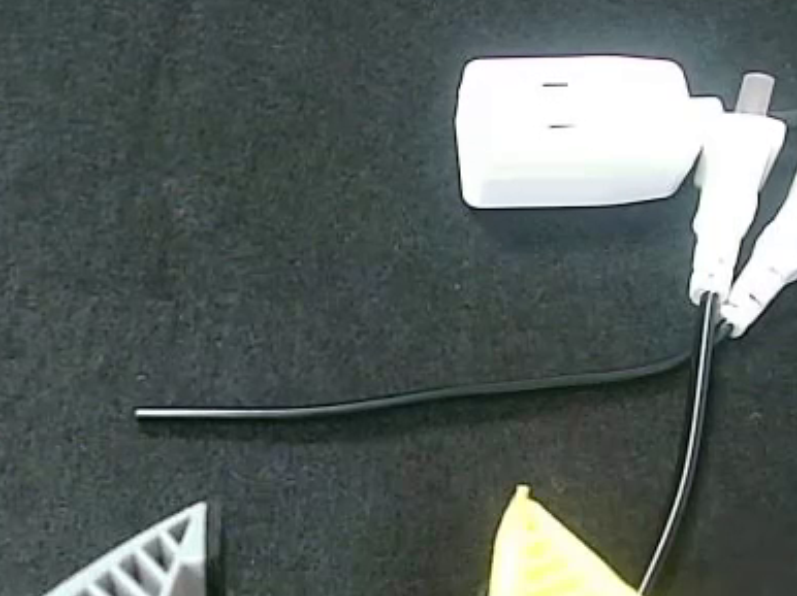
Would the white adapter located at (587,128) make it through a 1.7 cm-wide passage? No
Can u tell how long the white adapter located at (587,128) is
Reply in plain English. It measures roughly 5.2 cm.
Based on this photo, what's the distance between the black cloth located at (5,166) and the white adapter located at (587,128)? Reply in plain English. Approximately 13.6 cm.
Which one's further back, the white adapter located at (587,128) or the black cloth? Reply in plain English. The farther one is the black cloth.
